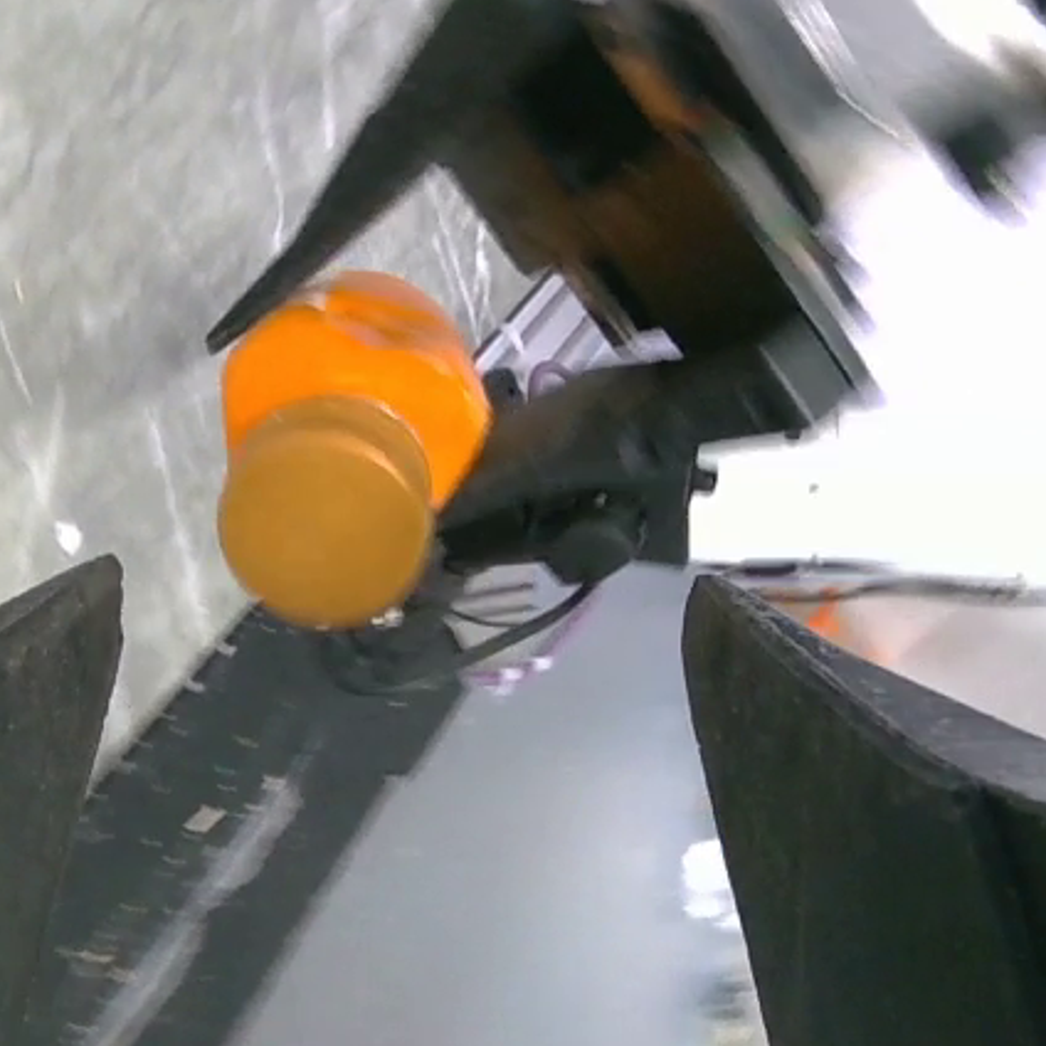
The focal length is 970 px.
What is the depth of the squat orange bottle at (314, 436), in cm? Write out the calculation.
Physical size ≈ 5.3 cm
Edge pixels: (223, 394), (448, 498)
Apparent size = √((448 - 223)² + (498 - 394)²) = 248 px
Distance = focal length × physical size / apparent size = 970 × 5.3 / 248 = 20.7 cm
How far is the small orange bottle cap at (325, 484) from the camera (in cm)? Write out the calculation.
Physical size ≈ 4.3 cm
Edge pixels: (325, 398), (325, 625)
Apparent size = 625 - 398 = 227 px
Distance = focal length × physical size / apparent size = 970 × 4.3 / 227 = 18.4 cm
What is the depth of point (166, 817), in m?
0.357
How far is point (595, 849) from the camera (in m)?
0.592
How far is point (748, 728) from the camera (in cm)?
11.6
